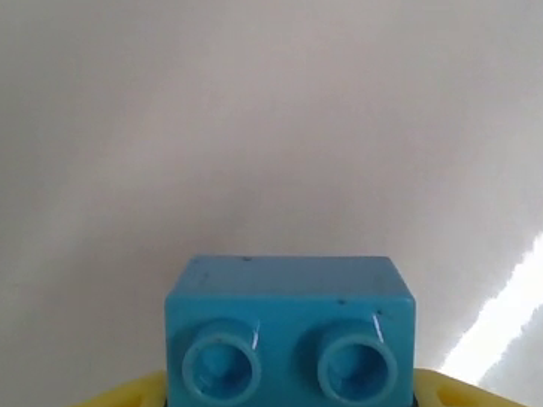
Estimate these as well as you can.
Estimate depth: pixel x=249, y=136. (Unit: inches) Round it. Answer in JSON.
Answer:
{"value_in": 6}
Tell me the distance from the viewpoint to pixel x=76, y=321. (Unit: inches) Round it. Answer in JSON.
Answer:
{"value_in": 6}
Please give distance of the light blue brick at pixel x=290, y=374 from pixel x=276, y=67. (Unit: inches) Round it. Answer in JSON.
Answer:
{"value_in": 4}
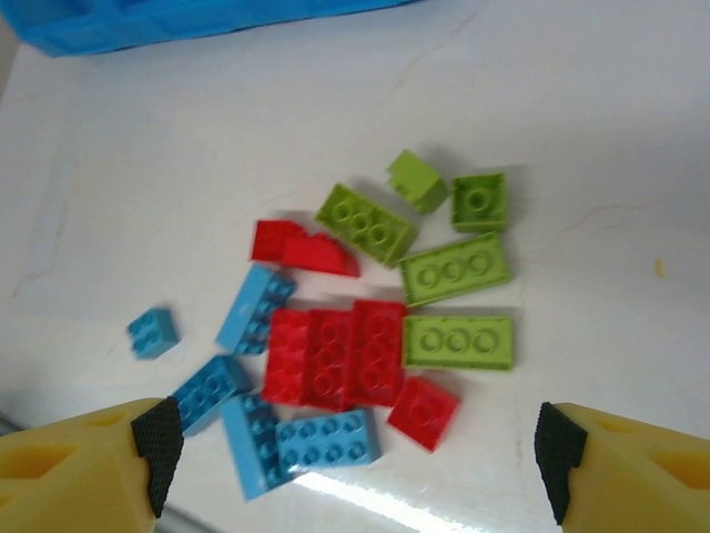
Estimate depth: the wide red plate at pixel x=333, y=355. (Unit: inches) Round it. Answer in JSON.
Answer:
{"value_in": 11}
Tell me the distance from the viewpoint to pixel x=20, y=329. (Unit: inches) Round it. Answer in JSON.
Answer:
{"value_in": 18}
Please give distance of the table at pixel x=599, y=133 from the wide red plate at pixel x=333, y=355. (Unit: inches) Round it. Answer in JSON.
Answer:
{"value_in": 8}
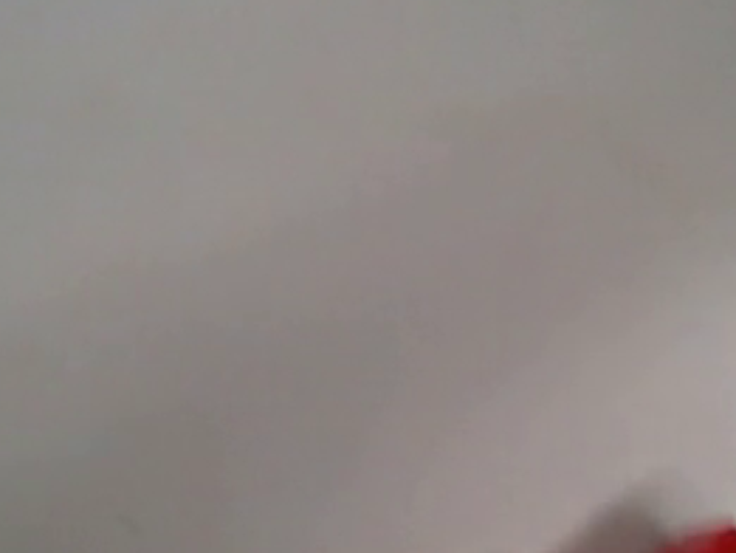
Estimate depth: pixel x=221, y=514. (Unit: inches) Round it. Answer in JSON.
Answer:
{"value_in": 8}
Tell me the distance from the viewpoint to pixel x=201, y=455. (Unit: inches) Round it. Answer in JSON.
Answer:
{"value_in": 8}
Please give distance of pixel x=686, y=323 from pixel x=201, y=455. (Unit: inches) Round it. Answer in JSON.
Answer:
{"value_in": 4}
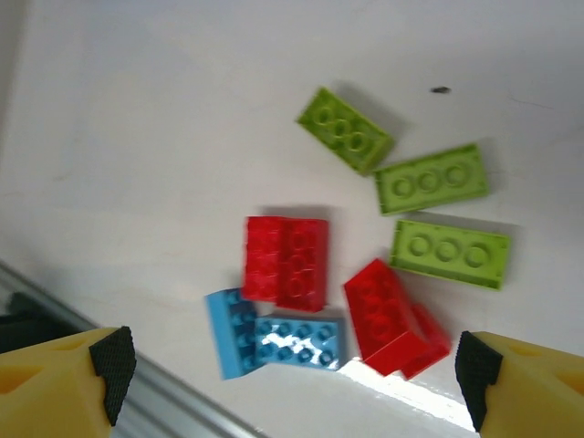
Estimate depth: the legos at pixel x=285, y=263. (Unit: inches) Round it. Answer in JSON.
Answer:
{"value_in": 10}
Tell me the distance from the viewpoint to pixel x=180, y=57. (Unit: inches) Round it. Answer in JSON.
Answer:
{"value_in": 14}
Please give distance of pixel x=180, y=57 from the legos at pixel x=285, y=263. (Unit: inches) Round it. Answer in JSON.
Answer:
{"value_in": 10}
